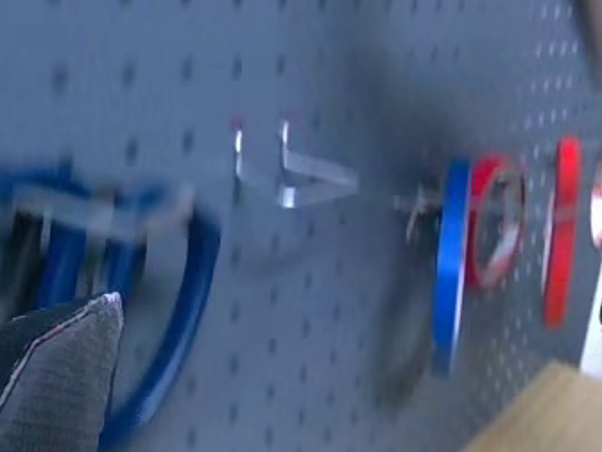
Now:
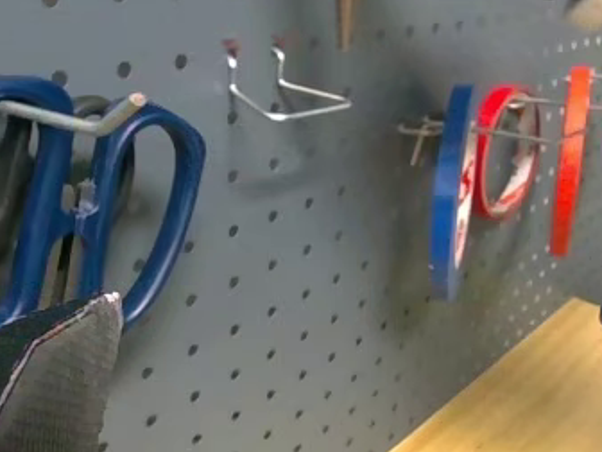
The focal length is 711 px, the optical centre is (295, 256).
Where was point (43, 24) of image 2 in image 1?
[52, 105]
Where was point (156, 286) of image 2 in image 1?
[167, 385]
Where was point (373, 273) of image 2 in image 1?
[369, 348]
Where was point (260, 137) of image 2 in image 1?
[263, 216]
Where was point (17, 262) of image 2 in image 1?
hidden
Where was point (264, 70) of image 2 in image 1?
[269, 148]
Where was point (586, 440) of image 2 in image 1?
out of view
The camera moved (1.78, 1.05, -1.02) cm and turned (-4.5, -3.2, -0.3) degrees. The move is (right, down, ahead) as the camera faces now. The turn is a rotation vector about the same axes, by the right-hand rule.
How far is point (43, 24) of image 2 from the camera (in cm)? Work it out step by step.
Same point in image 1: (52, 105)
Lens distortion: small
Without the rotation = (52, 105) rotated by (4.5, 3.2, 0.3) degrees = (92, 48)
Parallax in x = 92 - 43 = 49 px
Pixels from centre = 92 - 295 = -203 px
Depth = (focal length * move right - pixels from centre * move ahead) / parallax = (711 * 1.78 - (-203) * (-1.02)) / 49 = (1265.58 - 207.06) / 49 = 1058.52 / 49 = 21.6 cm
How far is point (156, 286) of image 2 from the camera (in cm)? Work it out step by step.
Same point in image 1: (167, 385)
Lens distortion: small
Without the rotation = (167, 385) rotated by (4.5, 3.2, 0.3) degrees = (208, 327)
Parallax in x = 208 - 156 = 52 px
Pixels from centre = 208 - 295 = -87 px
Depth = (focal length * move right - pixels from centre * move ahead) / parallax = (711 * 1.78 - (-87) * (-1.02)) / 52 = (1265.58 - 88.74) / 52 = 1176.84 / 52 = 22.6 cm
